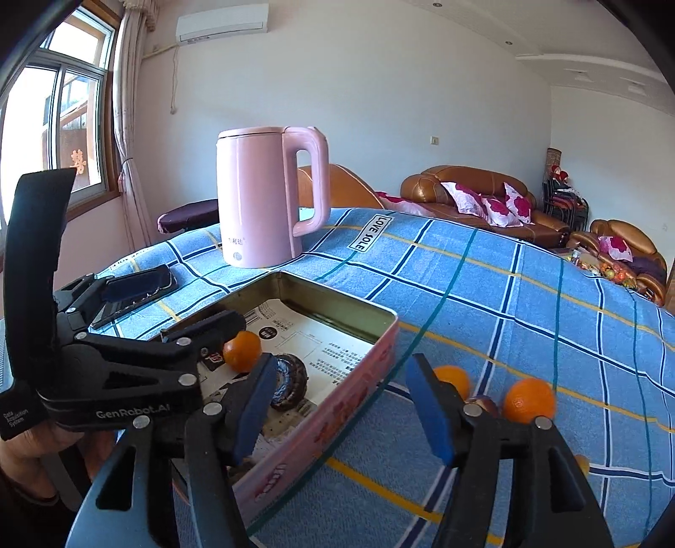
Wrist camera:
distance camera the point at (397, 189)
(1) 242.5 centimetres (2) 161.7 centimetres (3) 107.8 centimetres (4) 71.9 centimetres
(1)

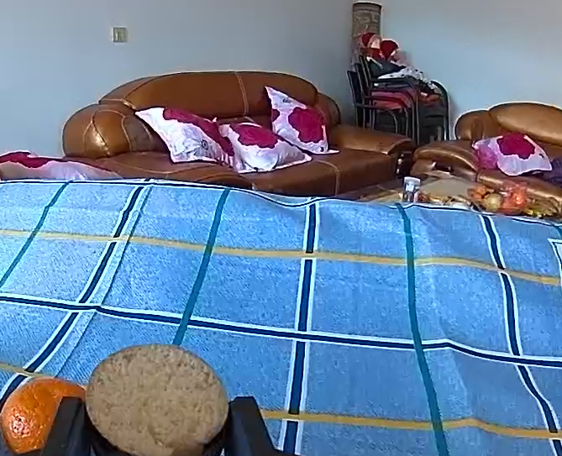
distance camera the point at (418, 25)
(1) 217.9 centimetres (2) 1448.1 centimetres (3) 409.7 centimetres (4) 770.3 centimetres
(3)

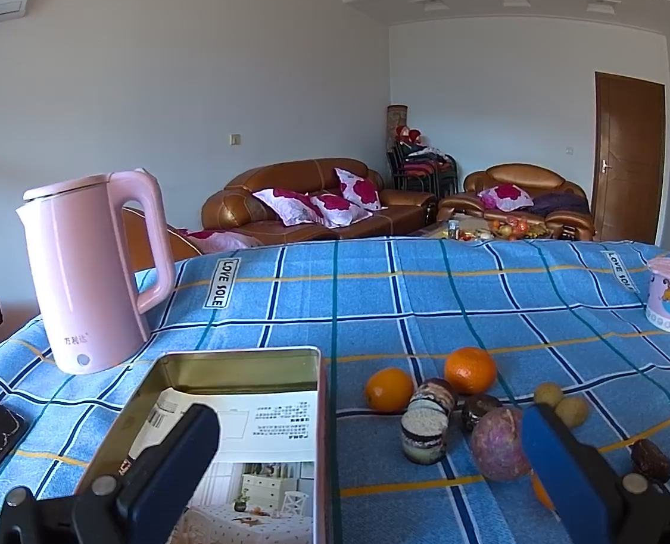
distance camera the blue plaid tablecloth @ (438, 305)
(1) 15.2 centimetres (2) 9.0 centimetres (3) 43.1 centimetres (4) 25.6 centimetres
(3)

